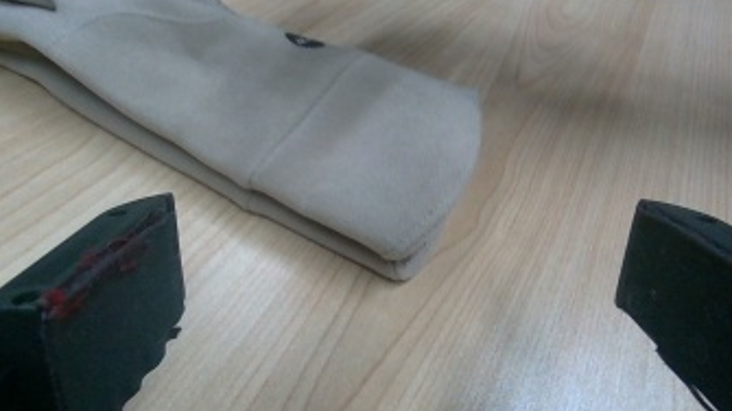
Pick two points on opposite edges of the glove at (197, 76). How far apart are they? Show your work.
Actual size ~ 6.7 cm
Edges: (157, 158), (230, 11)
Apparent size = sqrt((230 - 157)**2 + (158 - 11)**2) = 164 px
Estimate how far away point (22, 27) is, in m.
0.179
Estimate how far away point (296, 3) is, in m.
0.275
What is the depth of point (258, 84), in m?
0.173
